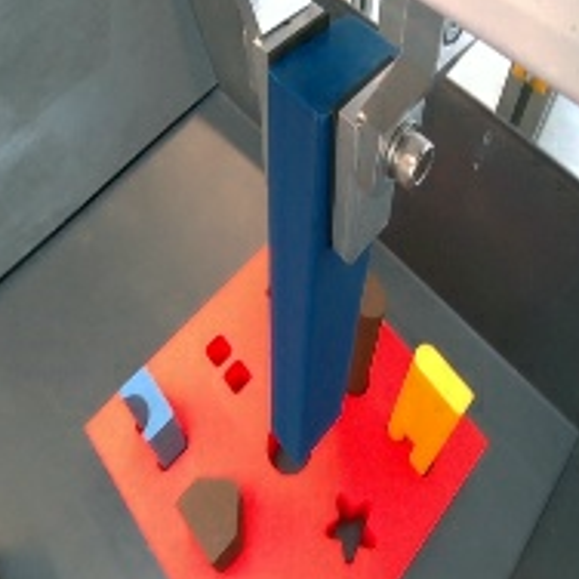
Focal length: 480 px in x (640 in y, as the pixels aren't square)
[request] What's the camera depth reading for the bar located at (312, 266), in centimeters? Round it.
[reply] 15 cm
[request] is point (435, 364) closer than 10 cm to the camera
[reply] no
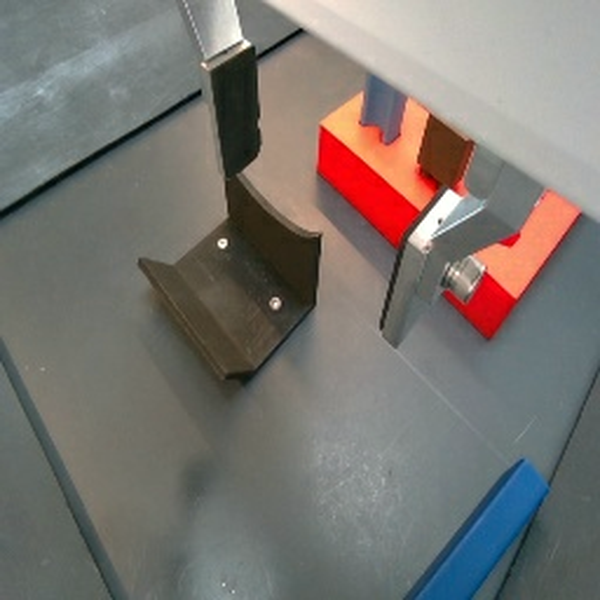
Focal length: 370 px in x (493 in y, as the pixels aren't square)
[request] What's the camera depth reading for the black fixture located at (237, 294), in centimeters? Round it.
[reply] 34 cm
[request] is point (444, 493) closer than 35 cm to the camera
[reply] yes
